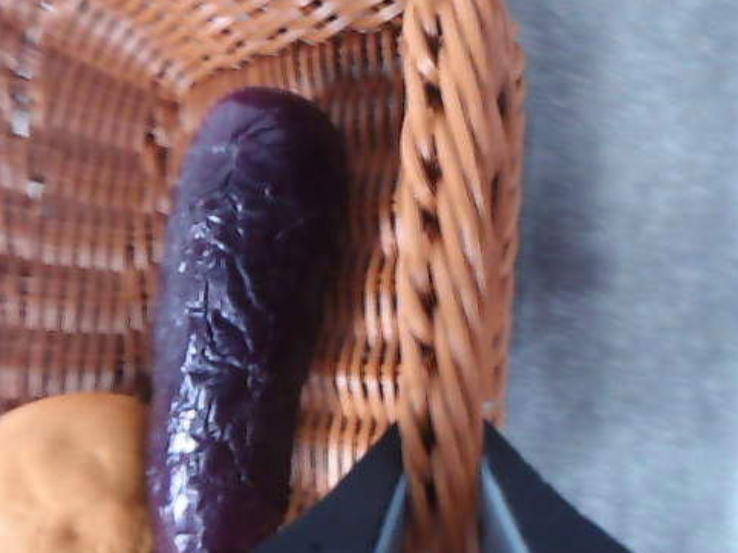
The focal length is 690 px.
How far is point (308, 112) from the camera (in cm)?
17.7
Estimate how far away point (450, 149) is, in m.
0.112
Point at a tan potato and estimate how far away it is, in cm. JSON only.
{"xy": [51, 483], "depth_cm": 18.2}
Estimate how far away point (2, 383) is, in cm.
21.0
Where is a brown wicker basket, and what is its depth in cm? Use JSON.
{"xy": [98, 43], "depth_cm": 22.6}
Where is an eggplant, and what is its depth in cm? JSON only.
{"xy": [259, 196], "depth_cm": 16.7}
